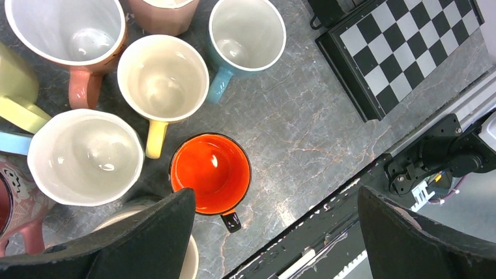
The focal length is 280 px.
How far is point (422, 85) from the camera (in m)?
0.523
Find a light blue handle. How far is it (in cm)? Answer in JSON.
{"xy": [223, 76], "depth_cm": 29.7}
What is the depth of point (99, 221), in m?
0.335
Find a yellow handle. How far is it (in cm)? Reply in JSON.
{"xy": [158, 126], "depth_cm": 26.9}
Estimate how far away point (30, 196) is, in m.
0.239
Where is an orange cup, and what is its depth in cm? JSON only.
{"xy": [210, 163], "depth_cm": 35.4}
